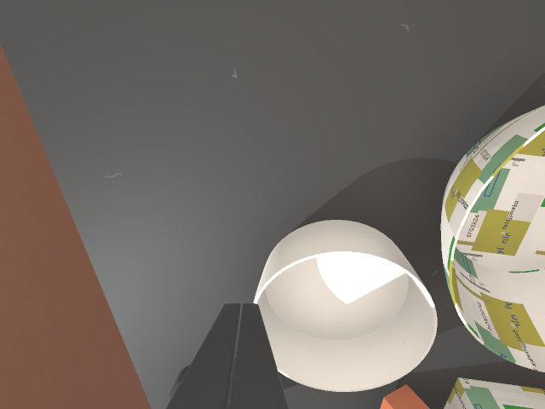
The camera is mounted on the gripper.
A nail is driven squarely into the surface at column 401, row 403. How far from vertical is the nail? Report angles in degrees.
90°

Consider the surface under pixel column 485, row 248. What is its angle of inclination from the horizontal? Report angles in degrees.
0°

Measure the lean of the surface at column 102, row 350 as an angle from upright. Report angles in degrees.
0°

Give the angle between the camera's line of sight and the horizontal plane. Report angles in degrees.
66°

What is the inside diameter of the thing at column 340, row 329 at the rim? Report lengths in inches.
4.9 inches

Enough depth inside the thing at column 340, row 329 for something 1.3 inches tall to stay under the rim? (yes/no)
yes

